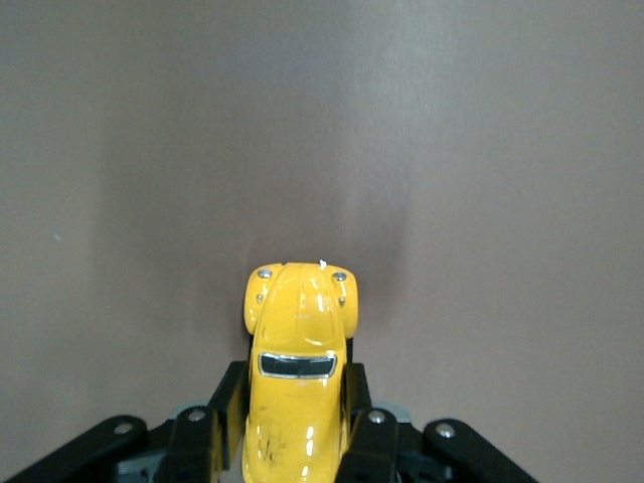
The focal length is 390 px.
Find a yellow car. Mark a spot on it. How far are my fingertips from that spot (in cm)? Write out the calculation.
Where the fingertips would meet: at (298, 384), depth: about 16.4 cm
Yellow car: at (300, 306), depth: about 15.2 cm
Forward = object depth - fingertip depth = 15.2 - 16.4 = -1.2 cm
Right of the fingertips: about 0.1 cm
Down from the fingertips: about -3.5 cm
Straight-line distance = sqrt(forward^2 + right^2 + down^2) = sqrt((-1.2)^2 + 0.1^2 + (-3.5)^2) = 3.7 cm
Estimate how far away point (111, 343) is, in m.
0.175
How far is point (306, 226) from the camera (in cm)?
17.7
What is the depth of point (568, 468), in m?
0.182
